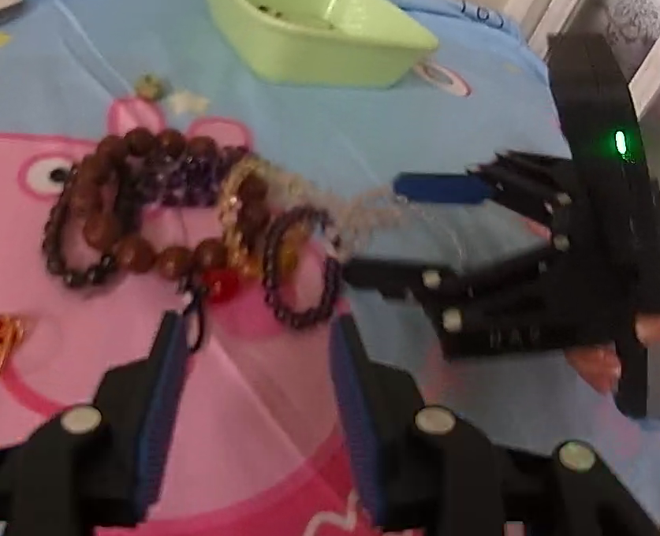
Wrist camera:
Prompt: How much farther from the viewer is the surface at (654,143) than the surface at (509,113) (centimetres)? Round it.
Response: 12

Prompt: ok so the surface at (255,478) and the surface at (34,200), which one is further away from the camera in this shot
Response: surface at (34,200)

Prompt: The surface at (478,153) — depth (centimetres)? Round it.
Response: 38

Prompt: I want to know how far the surface at (485,70) is from the surface at (478,153). Use centimetres. Round it.
Response: 22

Prompt: Please compare the surface at (226,515) and the surface at (485,70) and say which is nearer to the camera.
Response: surface at (226,515)

Prompt: what's the real distance the surface at (509,113) to the surface at (34,200)
Use centimetres. Round it.
Response: 45

Prompt: how far between the surface at (654,143) and the surface at (255,478)
Use centimetres. Round it.
Response: 71

